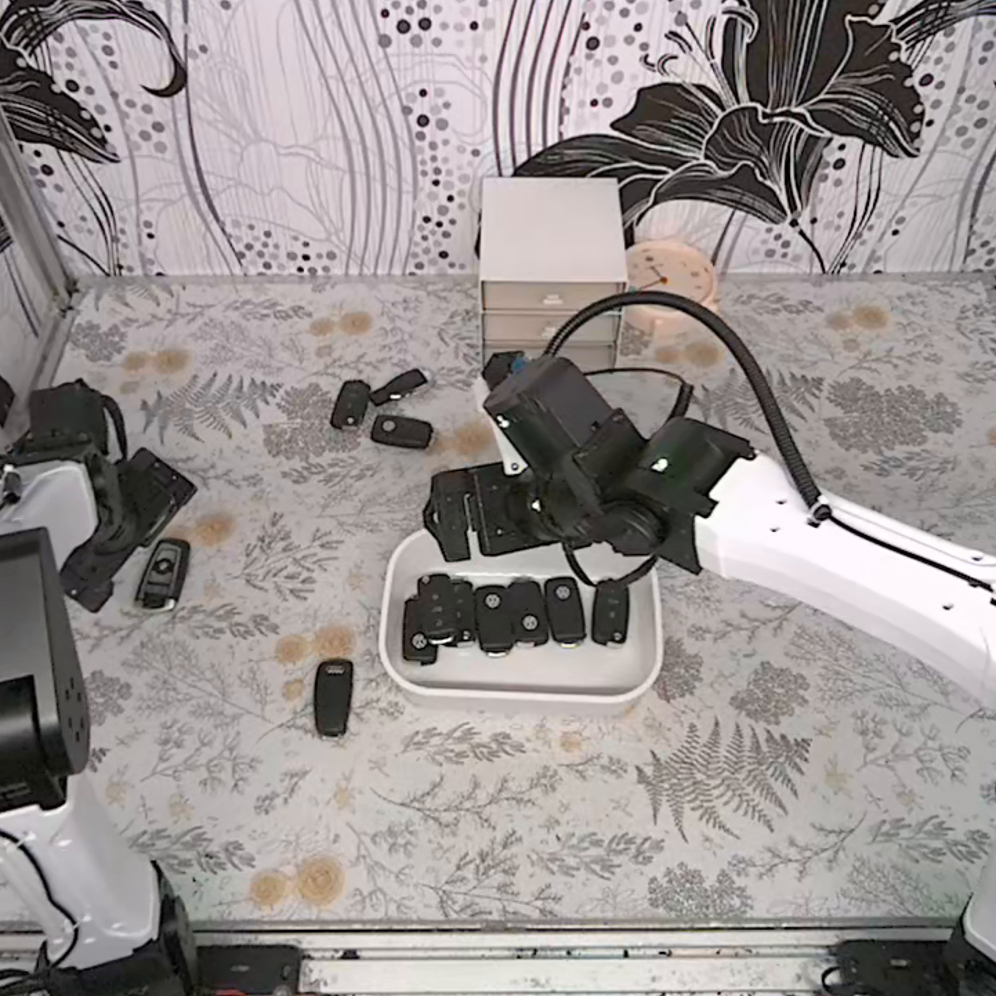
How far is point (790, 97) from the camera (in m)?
1.092
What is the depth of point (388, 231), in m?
1.222
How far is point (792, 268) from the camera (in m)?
1.266
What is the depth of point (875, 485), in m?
1.048
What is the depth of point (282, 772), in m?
0.865
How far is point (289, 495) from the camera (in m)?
1.045
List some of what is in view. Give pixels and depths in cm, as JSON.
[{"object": "black upright key", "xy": [334, 680], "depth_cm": 90.4}, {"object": "black key near tray", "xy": [427, 612], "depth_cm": 93.2}, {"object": "black key", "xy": [462, 591], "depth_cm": 95.5}, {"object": "black key front", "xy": [495, 608], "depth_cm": 94.2}]
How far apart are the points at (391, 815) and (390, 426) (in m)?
0.393
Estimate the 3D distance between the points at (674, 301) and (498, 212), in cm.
44.6
